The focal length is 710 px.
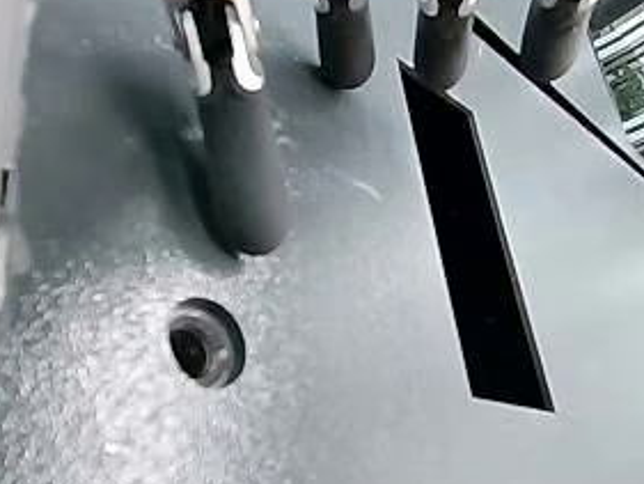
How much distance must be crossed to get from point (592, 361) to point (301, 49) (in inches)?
4.70

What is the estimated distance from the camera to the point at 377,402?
0.12 metres

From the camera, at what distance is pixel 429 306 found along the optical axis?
14.6 cm

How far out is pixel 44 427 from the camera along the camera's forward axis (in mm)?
79

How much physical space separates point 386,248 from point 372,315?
0.02 meters

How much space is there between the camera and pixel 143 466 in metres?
0.08

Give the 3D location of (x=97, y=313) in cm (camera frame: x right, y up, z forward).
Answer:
(-2.7, -0.9, 9.0)

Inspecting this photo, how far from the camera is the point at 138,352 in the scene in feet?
0.30

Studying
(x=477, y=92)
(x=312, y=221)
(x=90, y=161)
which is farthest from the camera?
(x=477, y=92)

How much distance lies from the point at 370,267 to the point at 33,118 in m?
0.06

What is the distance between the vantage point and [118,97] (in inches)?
4.33

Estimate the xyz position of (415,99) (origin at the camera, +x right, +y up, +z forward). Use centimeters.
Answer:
(2.5, 3.8, 19.4)

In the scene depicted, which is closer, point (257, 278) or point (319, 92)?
point (257, 278)

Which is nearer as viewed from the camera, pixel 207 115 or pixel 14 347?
pixel 14 347

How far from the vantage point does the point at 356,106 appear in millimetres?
163

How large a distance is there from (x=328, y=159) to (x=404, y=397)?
1.96 inches

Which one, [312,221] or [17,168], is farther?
[312,221]

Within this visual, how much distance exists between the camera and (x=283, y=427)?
101 millimetres

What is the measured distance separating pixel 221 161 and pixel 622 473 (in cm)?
14.1

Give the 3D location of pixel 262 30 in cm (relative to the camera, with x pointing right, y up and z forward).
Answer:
(-1.1, 4.2, 15.0)

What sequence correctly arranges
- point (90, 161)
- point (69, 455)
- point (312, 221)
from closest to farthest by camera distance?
point (69, 455), point (90, 161), point (312, 221)

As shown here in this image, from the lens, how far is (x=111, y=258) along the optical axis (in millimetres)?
95
